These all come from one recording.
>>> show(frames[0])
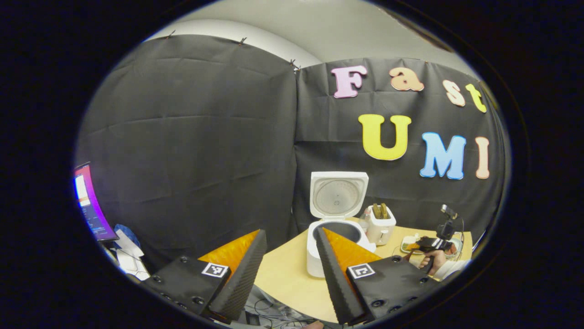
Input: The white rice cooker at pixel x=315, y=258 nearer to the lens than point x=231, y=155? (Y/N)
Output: Y
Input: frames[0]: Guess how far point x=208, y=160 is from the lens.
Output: 27.6 inches
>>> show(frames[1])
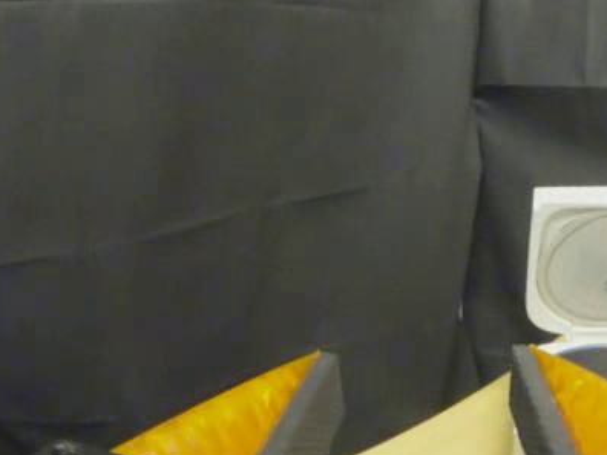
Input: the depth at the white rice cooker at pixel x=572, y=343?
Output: 25.4 inches
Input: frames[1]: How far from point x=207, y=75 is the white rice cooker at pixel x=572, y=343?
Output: 30.2 inches
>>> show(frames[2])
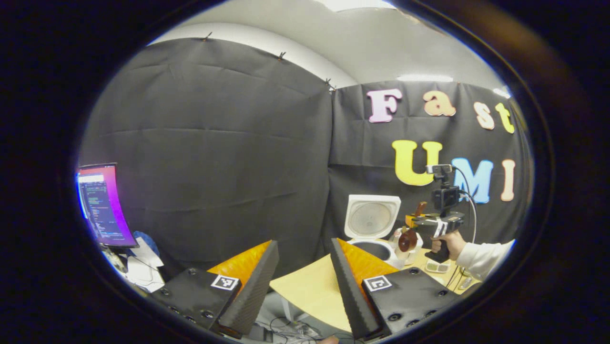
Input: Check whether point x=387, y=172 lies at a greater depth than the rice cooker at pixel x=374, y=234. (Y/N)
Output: Y
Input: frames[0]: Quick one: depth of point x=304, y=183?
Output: 48.2 inches
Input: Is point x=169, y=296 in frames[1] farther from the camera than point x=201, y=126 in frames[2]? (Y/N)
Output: Y
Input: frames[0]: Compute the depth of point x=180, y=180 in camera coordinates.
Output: 22.7 inches
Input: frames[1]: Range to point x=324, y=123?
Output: 37.1 inches
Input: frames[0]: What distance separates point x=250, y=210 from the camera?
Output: 36.7 inches
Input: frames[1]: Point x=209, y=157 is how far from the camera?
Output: 32.8 inches
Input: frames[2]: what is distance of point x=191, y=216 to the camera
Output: 22.4 inches
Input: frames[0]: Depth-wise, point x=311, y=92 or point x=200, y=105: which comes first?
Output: Point x=200, y=105
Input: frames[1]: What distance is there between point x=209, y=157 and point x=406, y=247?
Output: 20.9 inches
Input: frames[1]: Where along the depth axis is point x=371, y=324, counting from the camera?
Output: 43.7 inches
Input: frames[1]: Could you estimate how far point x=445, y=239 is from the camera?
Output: 46.4 inches
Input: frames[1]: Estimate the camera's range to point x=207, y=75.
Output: 31.2 inches
